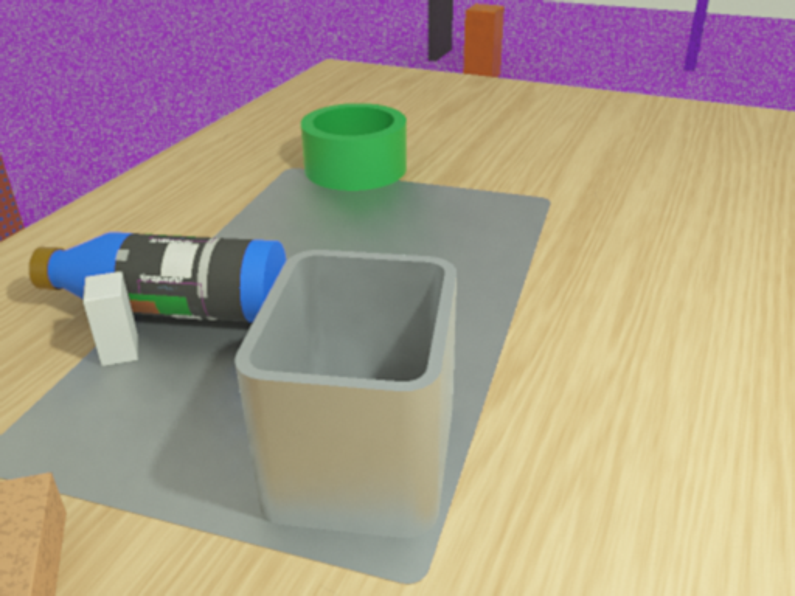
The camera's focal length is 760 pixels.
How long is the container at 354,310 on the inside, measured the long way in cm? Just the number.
10

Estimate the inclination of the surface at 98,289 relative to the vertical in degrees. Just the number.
89

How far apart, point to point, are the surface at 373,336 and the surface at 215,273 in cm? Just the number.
12

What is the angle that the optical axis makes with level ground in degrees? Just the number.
33

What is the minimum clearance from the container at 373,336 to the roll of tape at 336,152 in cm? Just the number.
27

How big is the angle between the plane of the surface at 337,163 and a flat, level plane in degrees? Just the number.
90

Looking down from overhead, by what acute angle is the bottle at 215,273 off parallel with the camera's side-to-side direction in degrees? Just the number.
8

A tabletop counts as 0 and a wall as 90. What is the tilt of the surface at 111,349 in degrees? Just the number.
90

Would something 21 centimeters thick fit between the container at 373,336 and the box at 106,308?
no

